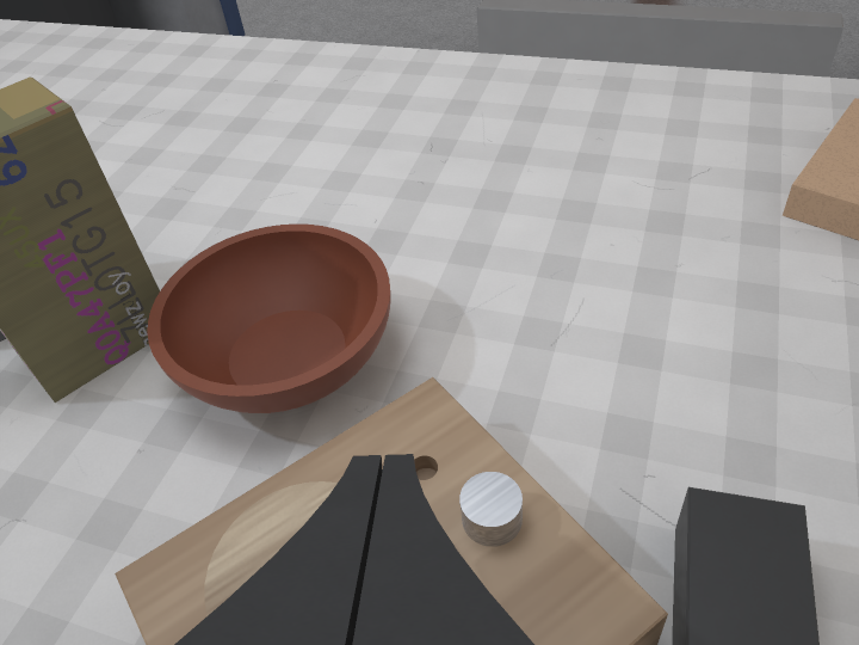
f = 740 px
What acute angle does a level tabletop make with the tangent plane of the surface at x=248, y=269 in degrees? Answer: 63°
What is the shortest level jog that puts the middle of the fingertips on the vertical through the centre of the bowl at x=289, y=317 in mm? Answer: 99 millimeters
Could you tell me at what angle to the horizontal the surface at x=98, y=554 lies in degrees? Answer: 0°
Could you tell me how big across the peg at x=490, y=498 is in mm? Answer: 15 millimeters
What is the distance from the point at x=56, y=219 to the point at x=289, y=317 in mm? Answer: 85 millimeters
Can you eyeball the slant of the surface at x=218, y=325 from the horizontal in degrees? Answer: 47°
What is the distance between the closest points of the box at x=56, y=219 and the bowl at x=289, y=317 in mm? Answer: 8 millimeters
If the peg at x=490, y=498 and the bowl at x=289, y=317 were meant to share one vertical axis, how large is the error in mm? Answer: 108 millimeters
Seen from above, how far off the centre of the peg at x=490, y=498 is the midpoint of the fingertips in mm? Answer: 24 millimeters
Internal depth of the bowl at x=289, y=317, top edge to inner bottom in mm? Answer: 26 millimeters
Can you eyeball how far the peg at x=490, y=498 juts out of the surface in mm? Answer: 10 millimeters
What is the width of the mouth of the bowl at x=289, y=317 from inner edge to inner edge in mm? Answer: 73 millimeters
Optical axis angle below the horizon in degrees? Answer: 46°
